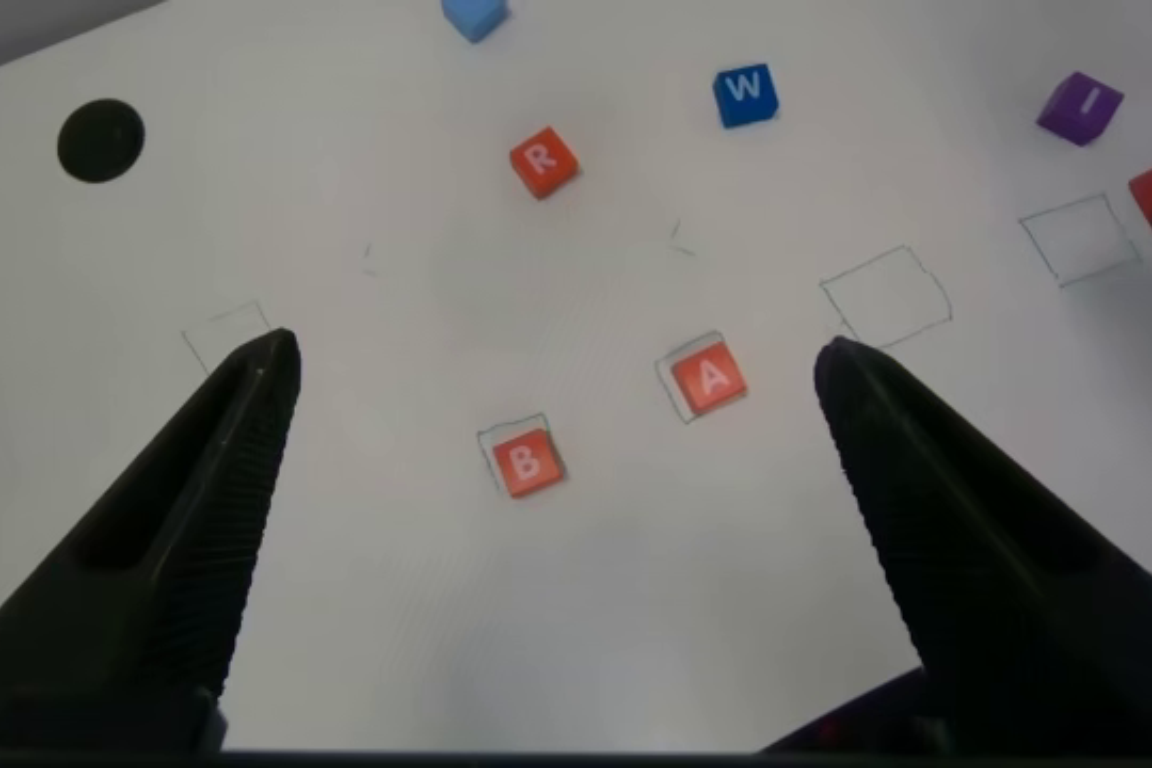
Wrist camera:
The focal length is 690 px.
Depth of the purple block from the viewer? Use mm.
393
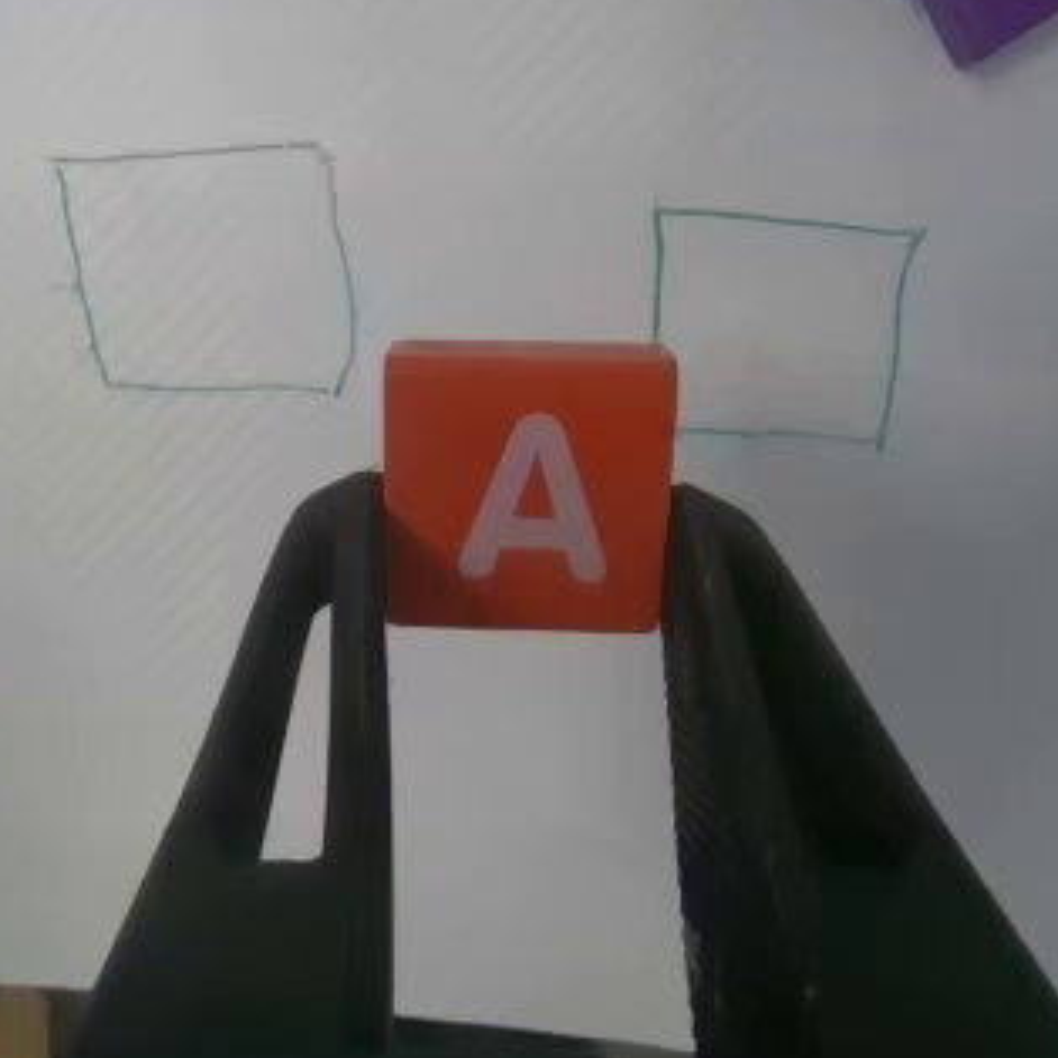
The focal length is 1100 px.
Depth of the block from the viewer? Use mm.
116
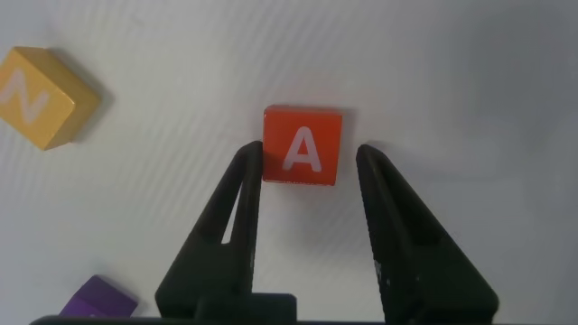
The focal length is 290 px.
Depth of the block from the viewer? Use mm.
114
